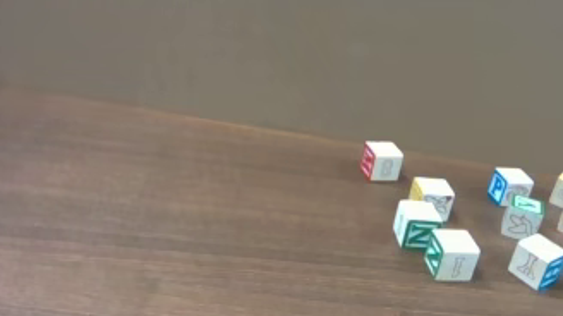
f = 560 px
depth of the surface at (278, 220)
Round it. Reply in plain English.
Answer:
18 in, roughly.
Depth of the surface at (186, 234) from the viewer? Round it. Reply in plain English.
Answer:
17 in or so.
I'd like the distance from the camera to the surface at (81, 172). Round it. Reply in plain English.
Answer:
Depth: 20 in.
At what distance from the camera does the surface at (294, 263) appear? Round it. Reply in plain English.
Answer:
Maybe 16 in.
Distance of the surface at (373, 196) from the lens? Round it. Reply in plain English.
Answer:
The camera is 20 in from the surface at (373, 196).
